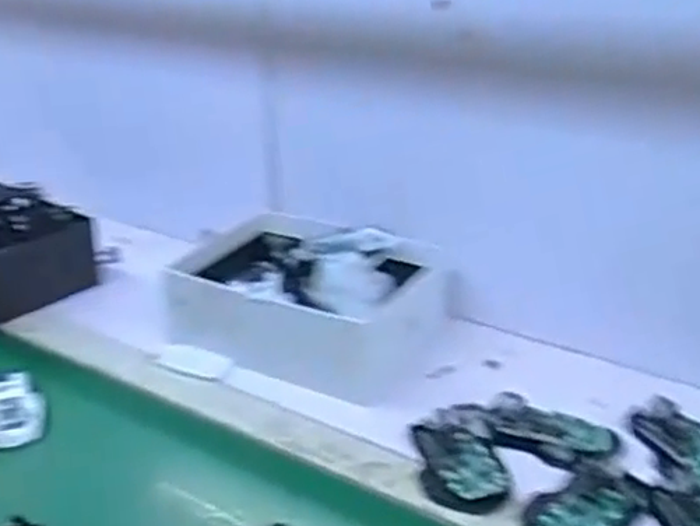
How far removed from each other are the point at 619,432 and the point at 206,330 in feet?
1.318

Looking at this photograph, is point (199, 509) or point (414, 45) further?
point (414, 45)

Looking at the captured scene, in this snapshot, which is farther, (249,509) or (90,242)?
(90,242)

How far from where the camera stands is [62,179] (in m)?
1.547

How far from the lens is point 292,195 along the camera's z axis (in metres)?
1.046

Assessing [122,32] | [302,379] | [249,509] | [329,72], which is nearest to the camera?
[249,509]

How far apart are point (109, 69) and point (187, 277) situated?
74.8 cm

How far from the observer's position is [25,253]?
103.7cm

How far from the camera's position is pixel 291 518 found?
2.174 feet

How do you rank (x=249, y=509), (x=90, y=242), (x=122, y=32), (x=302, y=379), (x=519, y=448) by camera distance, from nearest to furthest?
(x=249, y=509)
(x=519, y=448)
(x=302, y=379)
(x=90, y=242)
(x=122, y=32)

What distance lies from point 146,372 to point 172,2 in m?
0.785

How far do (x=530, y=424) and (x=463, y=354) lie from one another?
0.151 meters

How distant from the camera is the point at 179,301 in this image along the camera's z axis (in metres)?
0.894

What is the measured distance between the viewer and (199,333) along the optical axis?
888 millimetres

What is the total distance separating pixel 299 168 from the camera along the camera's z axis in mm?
1031

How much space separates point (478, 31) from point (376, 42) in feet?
0.343

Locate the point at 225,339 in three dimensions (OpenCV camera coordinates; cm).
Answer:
(-12.5, 7.6, 88.1)

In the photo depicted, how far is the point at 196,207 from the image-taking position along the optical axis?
1.545 m

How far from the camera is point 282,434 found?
2.615ft

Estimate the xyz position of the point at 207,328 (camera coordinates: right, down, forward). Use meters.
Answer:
(-0.144, 0.066, 0.886)

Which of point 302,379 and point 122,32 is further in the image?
point 122,32

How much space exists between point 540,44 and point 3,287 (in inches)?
26.24

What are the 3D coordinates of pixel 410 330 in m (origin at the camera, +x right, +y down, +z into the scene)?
(0.059, 0.067, 0.880)
